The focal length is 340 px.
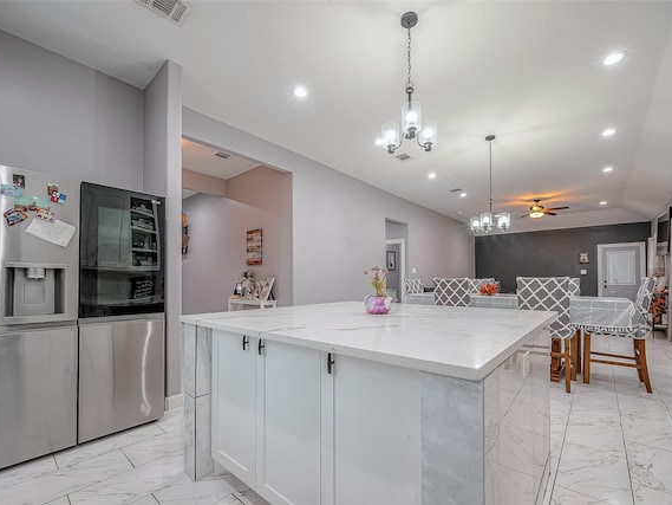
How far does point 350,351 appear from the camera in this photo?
1066mm

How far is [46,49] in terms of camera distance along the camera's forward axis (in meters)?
2.59

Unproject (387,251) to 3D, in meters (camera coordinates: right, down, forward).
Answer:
(1.26, -0.03, 8.12)

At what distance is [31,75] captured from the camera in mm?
2520

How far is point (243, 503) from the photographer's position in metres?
1.62

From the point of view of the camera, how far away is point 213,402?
71.0 inches

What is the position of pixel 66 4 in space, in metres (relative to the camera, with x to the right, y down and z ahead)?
(-1.70, -1.57, 2.18)

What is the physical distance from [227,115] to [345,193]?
7.53ft

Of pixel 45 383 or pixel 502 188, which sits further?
pixel 502 188

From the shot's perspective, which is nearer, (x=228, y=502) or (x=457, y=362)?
(x=457, y=362)

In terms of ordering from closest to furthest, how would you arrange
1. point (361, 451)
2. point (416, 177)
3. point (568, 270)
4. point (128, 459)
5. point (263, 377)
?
point (361, 451), point (263, 377), point (128, 459), point (416, 177), point (568, 270)

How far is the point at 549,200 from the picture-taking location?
277 inches

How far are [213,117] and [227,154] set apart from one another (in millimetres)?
667

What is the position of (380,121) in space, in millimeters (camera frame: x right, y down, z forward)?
(494, -1430, 3684)

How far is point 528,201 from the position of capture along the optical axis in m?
7.19

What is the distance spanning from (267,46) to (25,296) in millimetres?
2285

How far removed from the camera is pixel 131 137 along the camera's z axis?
3044mm

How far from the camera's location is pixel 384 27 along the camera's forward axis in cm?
230

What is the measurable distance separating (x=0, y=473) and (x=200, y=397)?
1.25 metres

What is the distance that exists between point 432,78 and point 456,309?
6.48ft

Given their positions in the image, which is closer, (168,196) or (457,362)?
(457,362)

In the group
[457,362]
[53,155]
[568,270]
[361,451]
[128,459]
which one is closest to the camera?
[457,362]

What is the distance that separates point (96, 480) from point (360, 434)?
65.6 inches
